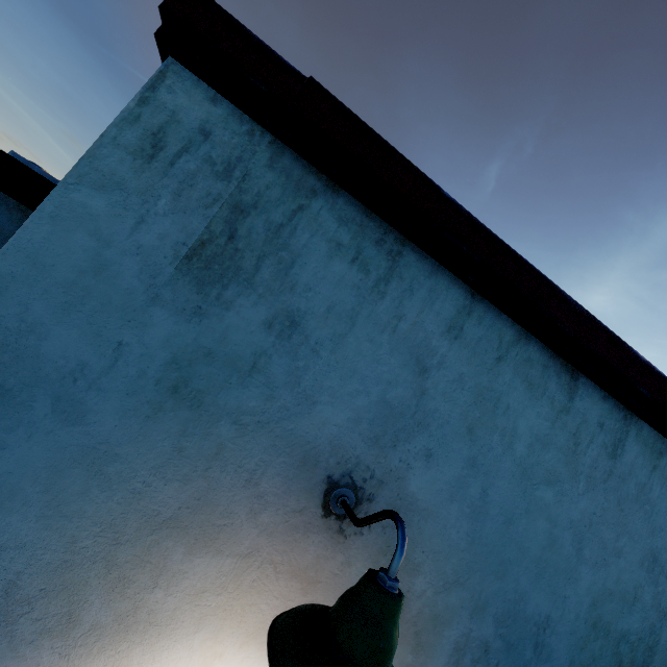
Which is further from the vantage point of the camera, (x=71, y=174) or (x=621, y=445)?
(x=621, y=445)

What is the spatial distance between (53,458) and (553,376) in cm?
230

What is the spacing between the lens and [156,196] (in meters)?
1.34

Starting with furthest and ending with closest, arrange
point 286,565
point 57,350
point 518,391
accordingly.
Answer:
point 518,391 > point 286,565 > point 57,350

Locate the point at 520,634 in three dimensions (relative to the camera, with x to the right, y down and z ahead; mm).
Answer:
(945, 1519, 1685)

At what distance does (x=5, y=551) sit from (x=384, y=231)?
191 cm

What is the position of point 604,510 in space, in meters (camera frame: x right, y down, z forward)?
(1.52, 0.99, 1.86)

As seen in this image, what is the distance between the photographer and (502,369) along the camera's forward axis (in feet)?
5.67

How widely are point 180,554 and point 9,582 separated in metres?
0.55

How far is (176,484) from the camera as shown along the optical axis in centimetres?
131

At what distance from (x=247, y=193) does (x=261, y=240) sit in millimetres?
207

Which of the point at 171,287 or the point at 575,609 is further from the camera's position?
the point at 575,609

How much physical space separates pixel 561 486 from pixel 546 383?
559 millimetres

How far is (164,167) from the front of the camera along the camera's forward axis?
135cm

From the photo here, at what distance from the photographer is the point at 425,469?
159 cm

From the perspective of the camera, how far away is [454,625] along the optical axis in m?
1.59

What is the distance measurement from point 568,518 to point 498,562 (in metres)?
0.48

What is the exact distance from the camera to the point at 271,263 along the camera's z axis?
144 cm

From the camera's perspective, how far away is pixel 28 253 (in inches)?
47.9

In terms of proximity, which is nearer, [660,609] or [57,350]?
[57,350]

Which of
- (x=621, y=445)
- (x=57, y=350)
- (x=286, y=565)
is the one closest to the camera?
(x=57, y=350)

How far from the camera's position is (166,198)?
134 cm

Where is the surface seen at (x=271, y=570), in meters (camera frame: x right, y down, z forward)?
(-0.26, 0.99, 1.39)
